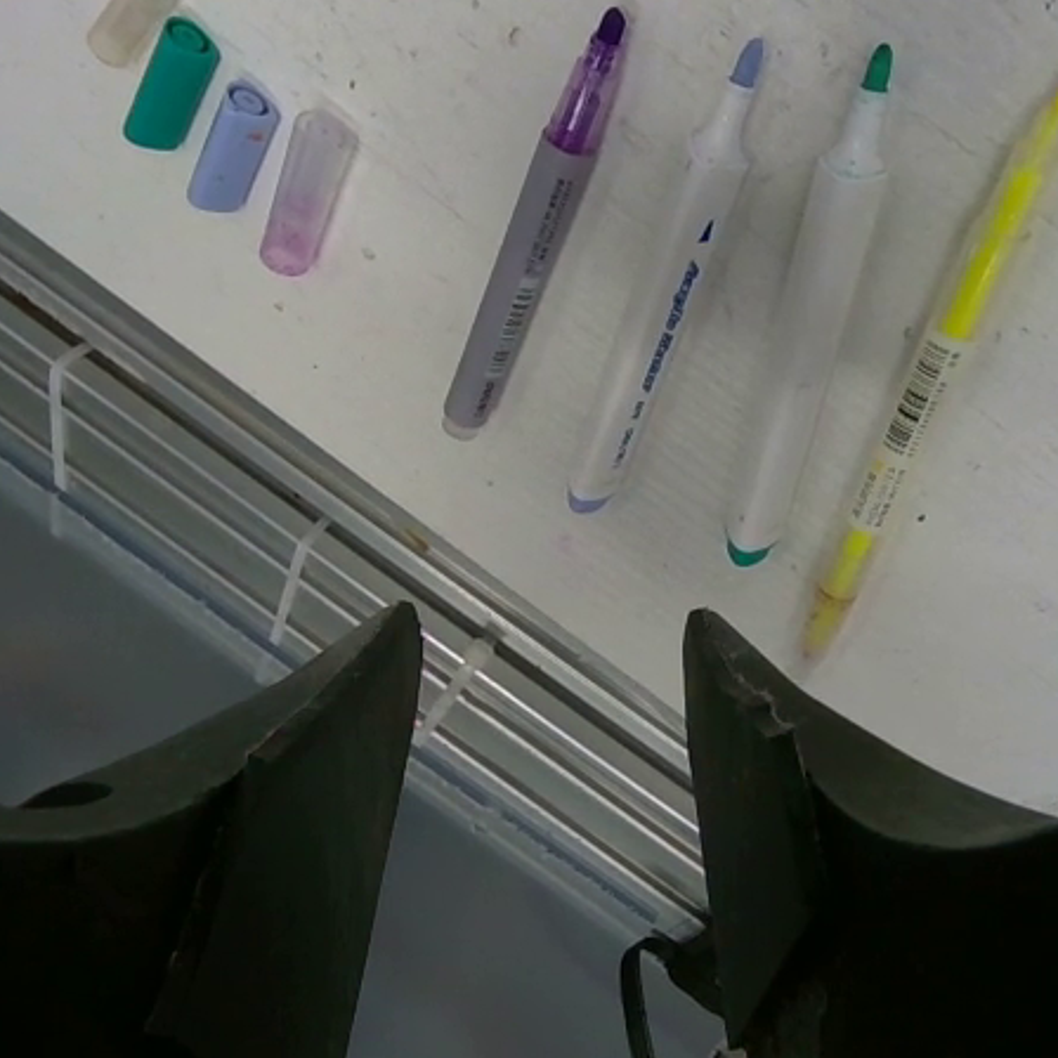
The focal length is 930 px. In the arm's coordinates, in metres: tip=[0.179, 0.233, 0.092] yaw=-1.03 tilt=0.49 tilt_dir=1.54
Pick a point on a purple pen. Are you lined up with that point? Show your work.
Purple pen: pixel (565, 159)
Spot straight below the gripper: (709, 409)
Error right in the picture ≈ -0.029 m
Error up in the picture ≈ 0.054 m
Picture right, in the arm's axes = (cos(yaw), sin(yaw)) = (cos(-1.03), sin(-1.03)) = (0.515, -0.857)
Picture up, in the arm's axes = (-sin(yaw), cos(yaw)) = (0.857, 0.515)
Move = error right × picture right + error up × picture up = -0.029 × (0.515, -0.857) + 0.054 × (0.857, 0.515) = (0.031, 0.053) m
Goal = tip + move = (0.179, 0.233) + (0.031, 0.053) = (0.210, 0.286) m
Distance to move = √(0.031² + 0.053²) = 0.061 m
Lined up (within 0.02 m)? 0.061 ≥ 0.02, so no
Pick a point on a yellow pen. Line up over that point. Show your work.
Yellow pen: pixel (1000, 230)
Spot straight below the gripper: (709, 409)
Error right in the picture ≈ 0.051 m
Error up in the picture ≈ 0.050 m
Picture right, in the arm's axes = (cos(yaw), sin(yaw)) = (cos(-1.03), sin(-1.03)) = (0.515, -0.857)
Picture up, in the arm's axes = (-sin(yaw), cos(yaw)) = (0.857, 0.515)
Move = error right × picture right + error up × picture up = 0.051 × (0.515, -0.857) + 0.050 × (0.857, 0.515) = (0.069, -0.018) m
Goal = tip + move = (0.179, 0.233) + (0.069, -0.018) = (0.248, 0.215) m
Distance to move = √(0.069² + (-0.018)²) = 0.071 m
Lined up to begin with (within 0.02 m)? 0.071 ≥ 0.02, so no
